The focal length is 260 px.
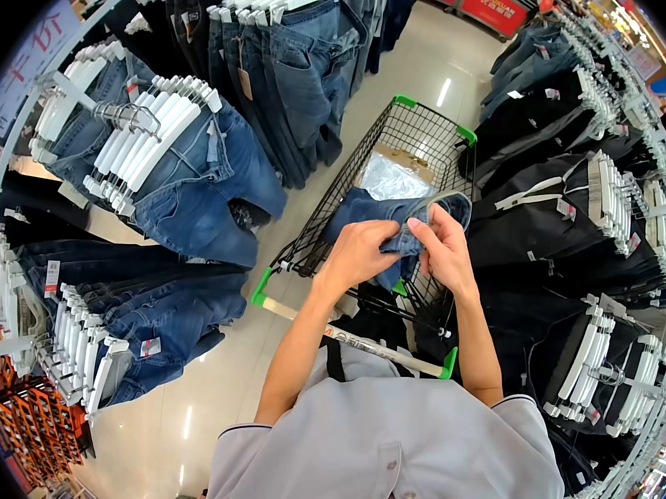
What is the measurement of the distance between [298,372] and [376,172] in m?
0.909

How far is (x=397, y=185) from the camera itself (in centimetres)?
105.8

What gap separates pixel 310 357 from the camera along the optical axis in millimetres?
382

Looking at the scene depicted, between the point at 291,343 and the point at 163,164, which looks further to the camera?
the point at 163,164

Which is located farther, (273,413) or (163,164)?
(163,164)

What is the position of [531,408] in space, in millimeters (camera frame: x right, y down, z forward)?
(281, 223, 225)

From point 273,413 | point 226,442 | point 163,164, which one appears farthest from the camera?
point 163,164

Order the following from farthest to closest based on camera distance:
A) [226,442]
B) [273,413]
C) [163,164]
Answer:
[163,164]
[273,413]
[226,442]

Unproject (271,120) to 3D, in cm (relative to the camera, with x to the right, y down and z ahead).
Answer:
(-24.4, -51.2, 89.3)

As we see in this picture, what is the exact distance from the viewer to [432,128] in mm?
909

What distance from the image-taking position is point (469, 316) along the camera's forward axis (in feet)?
1.078

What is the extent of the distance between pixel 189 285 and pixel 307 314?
533 mm

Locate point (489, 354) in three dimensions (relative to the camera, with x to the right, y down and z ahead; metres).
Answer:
(0.257, 0.170, 0.336)

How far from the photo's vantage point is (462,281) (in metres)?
0.306

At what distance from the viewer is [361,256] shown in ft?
1.151

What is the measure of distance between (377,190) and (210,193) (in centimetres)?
68.6

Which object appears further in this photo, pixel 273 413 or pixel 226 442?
pixel 273 413

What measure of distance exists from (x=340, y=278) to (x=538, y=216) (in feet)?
2.511

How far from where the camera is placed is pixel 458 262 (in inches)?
11.87

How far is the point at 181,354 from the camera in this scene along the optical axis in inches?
25.91

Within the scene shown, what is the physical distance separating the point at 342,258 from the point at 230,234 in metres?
0.690

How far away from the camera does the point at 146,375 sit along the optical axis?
0.533 meters

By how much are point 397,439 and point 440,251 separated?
239mm
